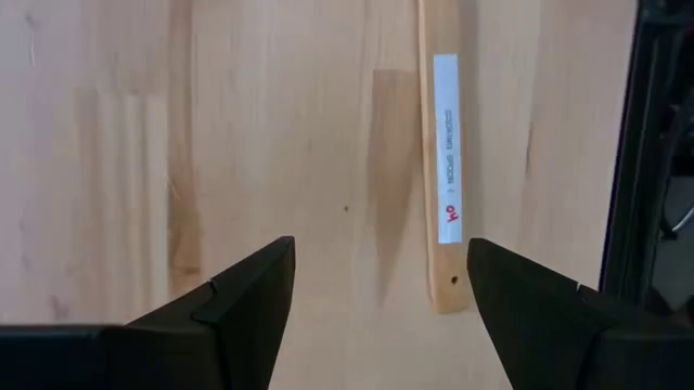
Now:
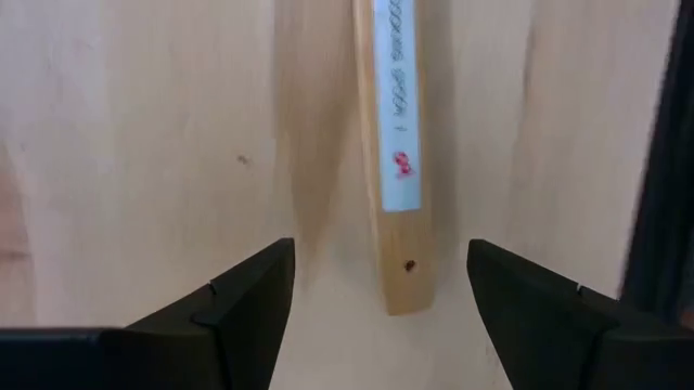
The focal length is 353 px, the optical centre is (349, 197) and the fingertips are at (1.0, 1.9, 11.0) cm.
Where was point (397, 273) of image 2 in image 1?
[446, 285]
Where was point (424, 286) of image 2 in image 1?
[464, 294]
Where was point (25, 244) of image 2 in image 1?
[198, 263]
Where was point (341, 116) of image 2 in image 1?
[411, 182]
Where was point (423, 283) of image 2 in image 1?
[463, 291]
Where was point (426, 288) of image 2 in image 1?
[465, 295]
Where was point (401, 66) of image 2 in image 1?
[452, 153]
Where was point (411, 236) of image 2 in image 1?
[455, 260]
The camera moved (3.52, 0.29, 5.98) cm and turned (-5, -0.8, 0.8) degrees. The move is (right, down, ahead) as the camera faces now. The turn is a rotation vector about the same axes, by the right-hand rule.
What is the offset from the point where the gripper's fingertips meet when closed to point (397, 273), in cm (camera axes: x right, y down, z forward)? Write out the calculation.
Match in image 1: (446, 285)
Lens distortion: small
Without the rotation = (446, 285) rotated by (5, 0.8, -0.8) degrees = (451, 252)
Parallax in x = 451 - 397 = 54 px
Pixels from centre = 451 - 349 = 102 px
Depth = (focal length * move right - pixels from centre * move ahead) / parallax = (353 * 3.52 - 102 * 5.98) / 54 = (1242.56 - 609.96) / 54 = 632.6 / 54 = 11.7 cm
Right of the camera = (x - centre x) * depth / focal length = (397 - 349) * 11.7 / 353 = 1.6 cm
Down from the camera = (y - centre y) * depth / focal length = (273 - 197) * 11.7 / 353 = 2.5 cm
From the fingertips = (right, down, depth) - fingertips = (1.6, 2.5, 11.7) - (1.0, 1.9, 11.0) = (0.6, 0.6, 0.7) cm
Between the fingers? yes
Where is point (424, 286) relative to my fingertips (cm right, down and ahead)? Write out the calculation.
Match in image 1: (464, 294)
Lens distortion: small
Without the rotation = (464, 294) rotated by (5, 0.8, -0.8) degrees = (468, 260)
Parallax in x = 468 - 424 = 44 px
Pixels from centre = 468 - 349 = 119 px
Depth = (focal length * move right - pixels from centre * move ahead) / parallax = (353 * 3.52 - 119 * 5.98) / 44 = (1242.56 - 711.62) / 44 = 530.94 / 44 = 12.1 cm
Right of the camera = (x - centre x) * depth / focal length = (424 - 349) * 12.1 / 353 = 2.6 cm
Down from the camera = (y - centre y) * depth / focal length = (286 - 197) * 12.1 / 353 = 3.1 cm
From the fingertips = (right, down, depth) - fingertips = (2.6, 3.1, 12.1) - (1.0, 1.9, 11.0) = (1.6, 1.2, 1.1) cm
Between the fingers? maybe
